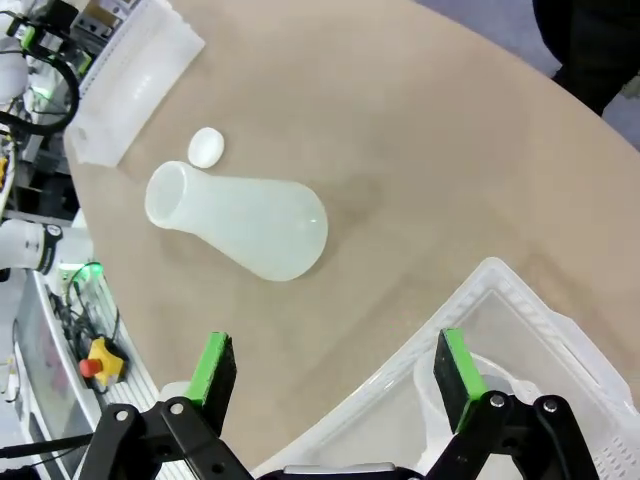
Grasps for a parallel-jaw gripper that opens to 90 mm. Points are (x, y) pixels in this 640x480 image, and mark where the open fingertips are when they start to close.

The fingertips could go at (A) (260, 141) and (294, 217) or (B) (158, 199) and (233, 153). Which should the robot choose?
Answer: B

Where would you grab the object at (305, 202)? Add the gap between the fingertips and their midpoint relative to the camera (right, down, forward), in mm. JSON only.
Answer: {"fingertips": [[193, 250], [222, 161]], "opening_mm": 68, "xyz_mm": [-82, -29, 251]}

